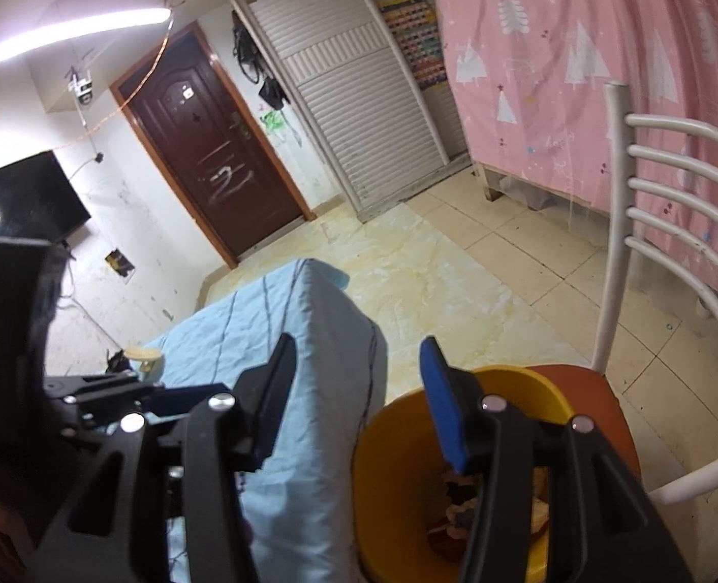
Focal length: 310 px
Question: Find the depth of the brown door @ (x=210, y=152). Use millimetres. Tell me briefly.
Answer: The brown door @ (x=210, y=152) is at a depth of 2179 millimetres.

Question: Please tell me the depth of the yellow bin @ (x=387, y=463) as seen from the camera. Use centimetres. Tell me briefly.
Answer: The yellow bin @ (x=387, y=463) sits 31.2 centimetres from the camera.

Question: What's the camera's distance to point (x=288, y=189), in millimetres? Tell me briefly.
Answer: The z-distance from the camera to point (x=288, y=189) is 2459 millimetres.

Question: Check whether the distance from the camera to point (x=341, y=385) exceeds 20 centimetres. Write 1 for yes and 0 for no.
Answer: 1

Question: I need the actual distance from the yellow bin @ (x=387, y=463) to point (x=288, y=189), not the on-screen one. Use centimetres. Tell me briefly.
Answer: From the yellow bin @ (x=387, y=463) to point (x=288, y=189) it is 246.5 centimetres.

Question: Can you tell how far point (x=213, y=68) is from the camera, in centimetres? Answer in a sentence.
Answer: Seen from the camera, point (x=213, y=68) lies at a depth of 179.2 centimetres.

